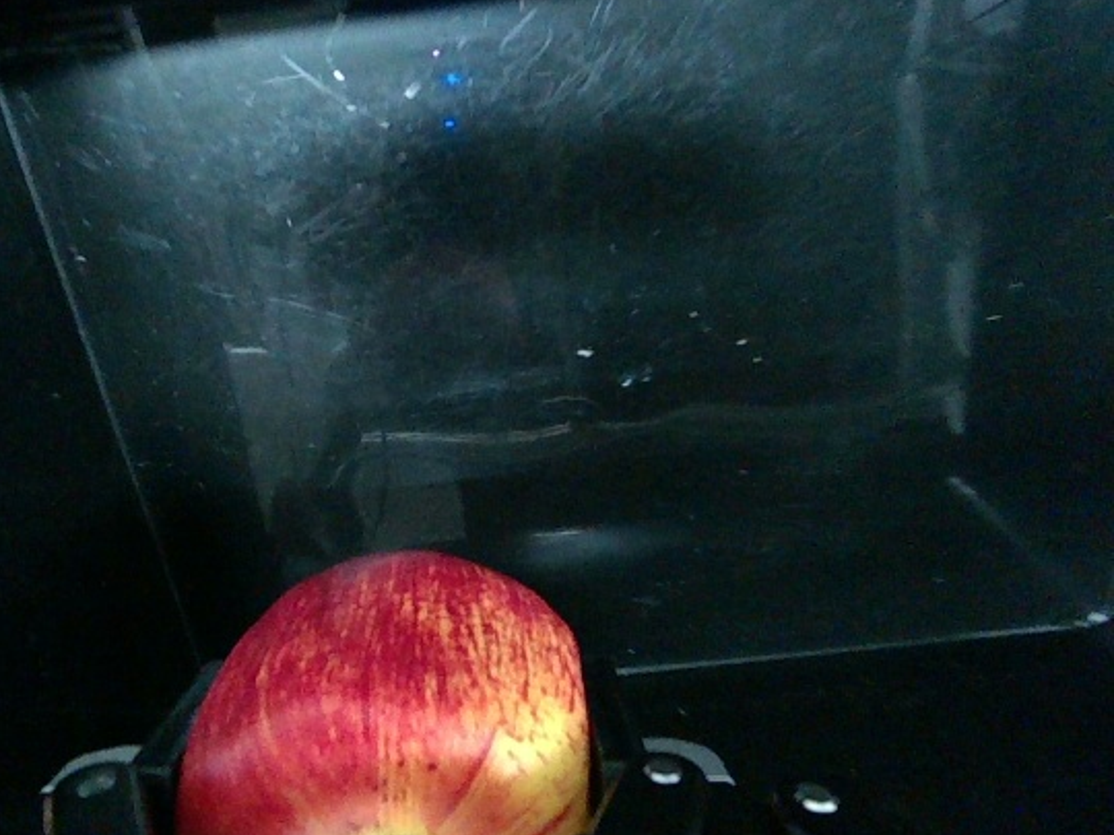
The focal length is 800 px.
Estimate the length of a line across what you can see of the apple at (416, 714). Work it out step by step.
Actual span: about 5.9 cm
Edges: (197, 714), (588, 714)
Apparent span = 588 - 197 = 391 px
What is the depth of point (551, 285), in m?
0.21
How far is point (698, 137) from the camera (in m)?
0.20
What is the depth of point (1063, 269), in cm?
20.8
